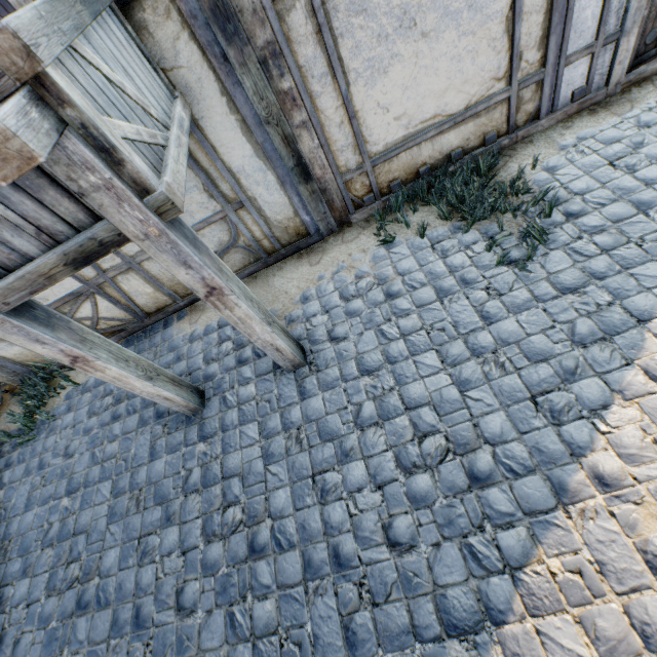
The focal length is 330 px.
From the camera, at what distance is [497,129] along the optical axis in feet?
13.3

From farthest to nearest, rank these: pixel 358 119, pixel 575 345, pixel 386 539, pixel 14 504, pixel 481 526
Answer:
pixel 14 504
pixel 358 119
pixel 575 345
pixel 386 539
pixel 481 526

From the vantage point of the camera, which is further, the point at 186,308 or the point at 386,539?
the point at 186,308

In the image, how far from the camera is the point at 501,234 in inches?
141

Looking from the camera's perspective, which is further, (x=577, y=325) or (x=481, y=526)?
(x=577, y=325)

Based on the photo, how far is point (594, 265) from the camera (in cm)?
303

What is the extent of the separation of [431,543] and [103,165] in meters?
3.21

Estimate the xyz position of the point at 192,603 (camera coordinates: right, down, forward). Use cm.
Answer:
(-119, 240, 287)

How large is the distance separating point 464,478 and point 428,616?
3.07ft

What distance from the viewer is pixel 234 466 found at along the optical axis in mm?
3387

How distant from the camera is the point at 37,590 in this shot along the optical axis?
3527 millimetres

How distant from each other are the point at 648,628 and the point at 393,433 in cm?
181

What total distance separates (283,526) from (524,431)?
217cm

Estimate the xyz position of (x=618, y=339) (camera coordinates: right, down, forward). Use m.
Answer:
(2.34, 0.09, 2.65)

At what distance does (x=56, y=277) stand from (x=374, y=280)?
294 cm

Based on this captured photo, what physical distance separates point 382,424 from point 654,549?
73.6 inches

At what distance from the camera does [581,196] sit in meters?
3.45

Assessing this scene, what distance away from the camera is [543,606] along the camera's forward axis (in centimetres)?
206

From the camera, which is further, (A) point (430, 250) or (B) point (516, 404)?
(A) point (430, 250)

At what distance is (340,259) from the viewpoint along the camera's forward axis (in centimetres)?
435

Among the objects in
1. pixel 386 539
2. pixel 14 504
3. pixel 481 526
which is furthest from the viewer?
pixel 14 504

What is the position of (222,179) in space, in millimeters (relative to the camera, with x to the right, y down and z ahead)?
(-1213, -1705, 3750)

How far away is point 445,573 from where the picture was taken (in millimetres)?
2326
